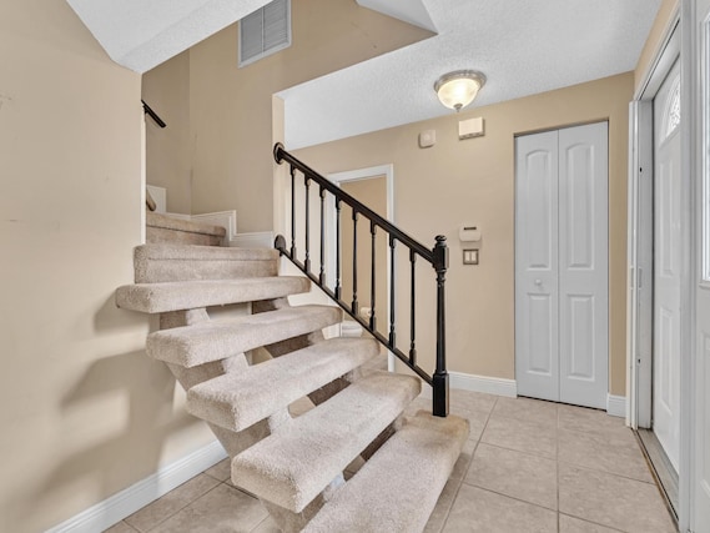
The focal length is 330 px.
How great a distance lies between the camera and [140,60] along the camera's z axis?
1.50 meters

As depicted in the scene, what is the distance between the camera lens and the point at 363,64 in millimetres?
2106

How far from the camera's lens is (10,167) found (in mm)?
1214

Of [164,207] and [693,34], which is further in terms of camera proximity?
[164,207]

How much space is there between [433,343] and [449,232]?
96 cm

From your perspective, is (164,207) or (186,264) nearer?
(186,264)

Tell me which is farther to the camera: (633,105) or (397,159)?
(397,159)

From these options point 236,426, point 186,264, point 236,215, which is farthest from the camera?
point 236,215

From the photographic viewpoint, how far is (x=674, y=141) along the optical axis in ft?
5.28

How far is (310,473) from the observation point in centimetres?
102

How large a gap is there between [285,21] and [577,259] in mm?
2703

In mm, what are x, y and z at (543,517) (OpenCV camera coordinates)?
(788, 1045, 1351)

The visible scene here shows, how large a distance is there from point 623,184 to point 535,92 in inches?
35.5

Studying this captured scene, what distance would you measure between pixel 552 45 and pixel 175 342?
250 centimetres

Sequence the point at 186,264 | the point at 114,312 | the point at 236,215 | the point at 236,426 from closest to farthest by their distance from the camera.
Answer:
the point at 236,426 < the point at 114,312 < the point at 186,264 < the point at 236,215

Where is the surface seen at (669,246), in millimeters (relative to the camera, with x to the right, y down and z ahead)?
(1697, -109, 1713)

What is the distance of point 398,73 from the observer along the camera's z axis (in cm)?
219

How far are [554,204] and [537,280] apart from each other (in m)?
0.58

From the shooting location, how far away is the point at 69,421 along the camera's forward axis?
4.38ft

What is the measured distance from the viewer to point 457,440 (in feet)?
5.18

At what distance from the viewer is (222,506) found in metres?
1.51

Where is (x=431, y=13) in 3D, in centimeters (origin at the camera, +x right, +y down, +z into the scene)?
(40, -132, 171)

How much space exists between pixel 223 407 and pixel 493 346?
2149 millimetres
